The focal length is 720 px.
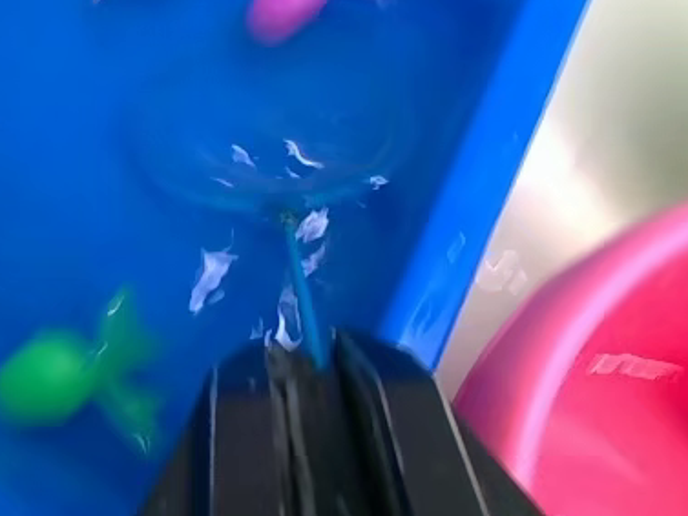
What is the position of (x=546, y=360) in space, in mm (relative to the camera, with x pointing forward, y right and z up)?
(99, 27, -14)

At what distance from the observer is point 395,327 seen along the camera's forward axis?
4.16 inches

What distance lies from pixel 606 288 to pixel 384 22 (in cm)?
11.6

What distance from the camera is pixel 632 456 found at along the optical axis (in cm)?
17.3

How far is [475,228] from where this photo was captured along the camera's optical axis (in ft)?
0.371

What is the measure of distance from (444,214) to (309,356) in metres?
0.041

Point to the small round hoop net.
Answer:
[272,146]

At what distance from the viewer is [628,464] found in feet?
0.565

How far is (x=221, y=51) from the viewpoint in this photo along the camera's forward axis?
0.617 feet

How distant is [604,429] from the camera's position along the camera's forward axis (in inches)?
6.80

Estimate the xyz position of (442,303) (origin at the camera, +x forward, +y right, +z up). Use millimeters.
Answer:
(109, 14, -7)

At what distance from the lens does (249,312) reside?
161 millimetres

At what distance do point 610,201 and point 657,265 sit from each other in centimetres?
10.9

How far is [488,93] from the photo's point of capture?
0.120m
